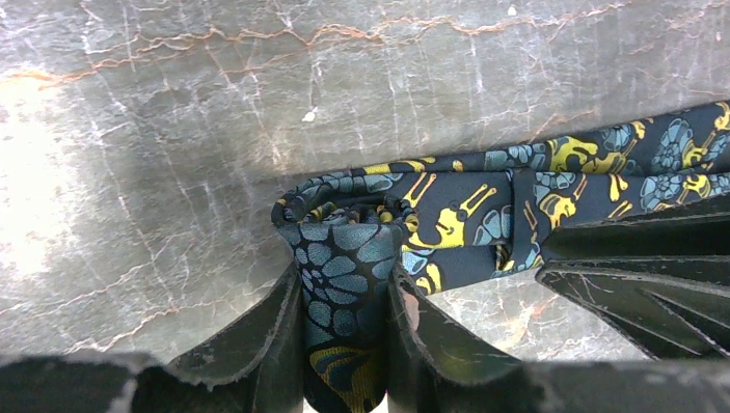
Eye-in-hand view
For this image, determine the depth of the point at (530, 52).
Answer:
21.1 centimeters
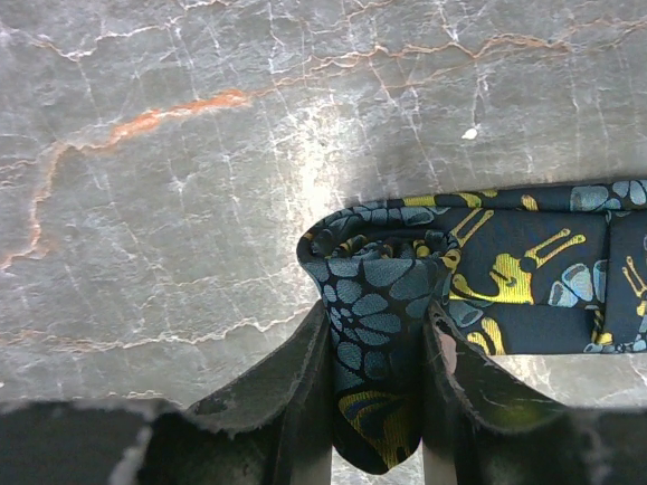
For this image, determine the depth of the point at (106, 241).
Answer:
19.8 centimeters
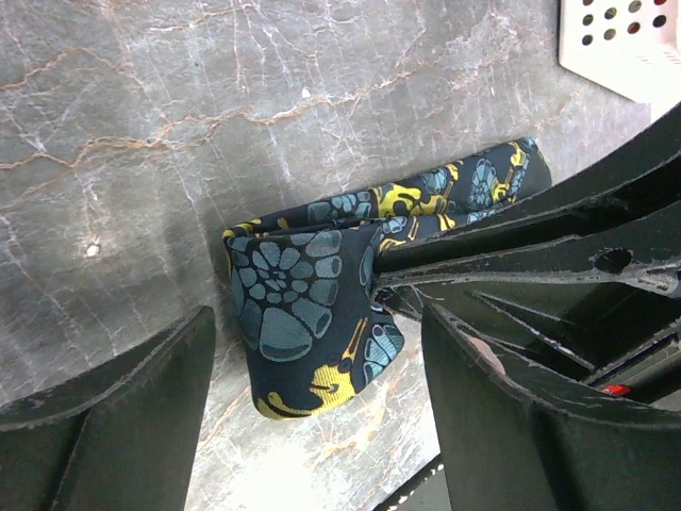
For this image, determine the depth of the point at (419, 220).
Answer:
24.1 centimeters
